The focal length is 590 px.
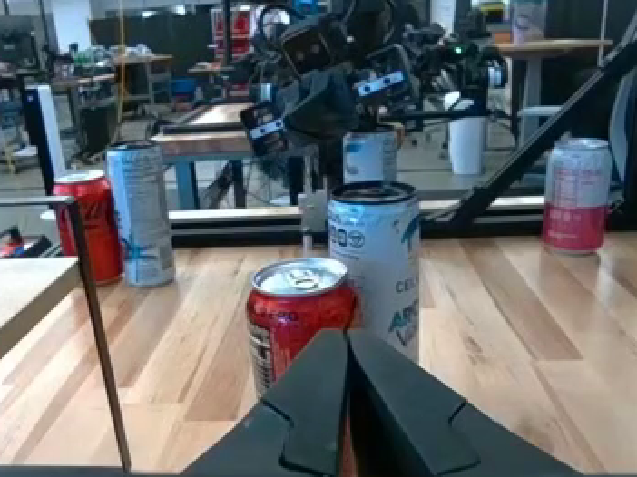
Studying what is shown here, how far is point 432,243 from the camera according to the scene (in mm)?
742

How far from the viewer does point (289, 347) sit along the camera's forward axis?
0.302m

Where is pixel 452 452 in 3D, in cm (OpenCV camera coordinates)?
(1.4, 2.3, 6.2)

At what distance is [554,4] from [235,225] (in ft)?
13.432

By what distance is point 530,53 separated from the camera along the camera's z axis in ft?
12.027

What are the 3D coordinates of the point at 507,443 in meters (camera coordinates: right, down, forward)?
(0.021, 0.022, 0.064)

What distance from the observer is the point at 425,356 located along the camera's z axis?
1.584 feet

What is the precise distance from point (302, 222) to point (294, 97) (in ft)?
0.832

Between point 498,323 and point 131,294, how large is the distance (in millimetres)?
380

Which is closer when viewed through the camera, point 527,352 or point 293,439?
point 293,439

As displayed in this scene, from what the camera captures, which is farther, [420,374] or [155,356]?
[155,356]

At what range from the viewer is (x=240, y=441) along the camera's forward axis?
6.3 centimetres

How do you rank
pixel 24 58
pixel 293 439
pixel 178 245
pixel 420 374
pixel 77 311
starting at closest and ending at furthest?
pixel 293 439 → pixel 420 374 → pixel 77 311 → pixel 178 245 → pixel 24 58

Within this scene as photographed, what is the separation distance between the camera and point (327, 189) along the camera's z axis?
2.524ft

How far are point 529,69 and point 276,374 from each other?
379.0 centimetres

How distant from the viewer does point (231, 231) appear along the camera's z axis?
78.6cm

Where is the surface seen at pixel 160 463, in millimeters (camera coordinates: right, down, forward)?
(-101, 144, 367)

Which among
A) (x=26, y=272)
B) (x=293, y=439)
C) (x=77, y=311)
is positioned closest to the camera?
(x=293, y=439)

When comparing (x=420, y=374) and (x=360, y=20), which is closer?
(x=420, y=374)

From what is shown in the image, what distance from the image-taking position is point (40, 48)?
481.7cm

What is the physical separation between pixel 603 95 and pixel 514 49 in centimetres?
321.1

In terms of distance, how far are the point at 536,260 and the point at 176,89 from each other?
497.2 centimetres

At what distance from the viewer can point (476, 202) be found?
74.5cm
